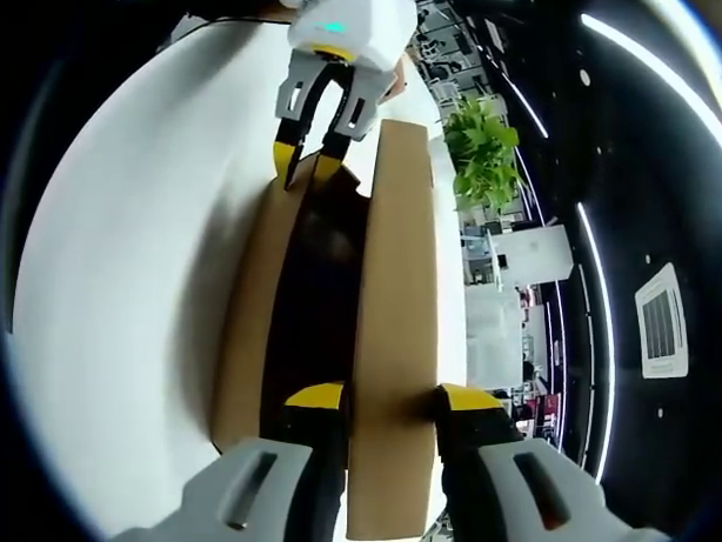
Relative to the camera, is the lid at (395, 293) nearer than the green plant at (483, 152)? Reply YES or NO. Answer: YES
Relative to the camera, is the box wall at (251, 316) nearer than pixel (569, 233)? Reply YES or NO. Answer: YES
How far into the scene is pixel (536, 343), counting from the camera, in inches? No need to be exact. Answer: 177 in
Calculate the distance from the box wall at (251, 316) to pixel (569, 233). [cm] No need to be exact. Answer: 591 cm
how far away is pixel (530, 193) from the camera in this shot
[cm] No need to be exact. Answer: 468 cm
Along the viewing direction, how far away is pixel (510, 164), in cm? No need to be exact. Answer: 57 cm
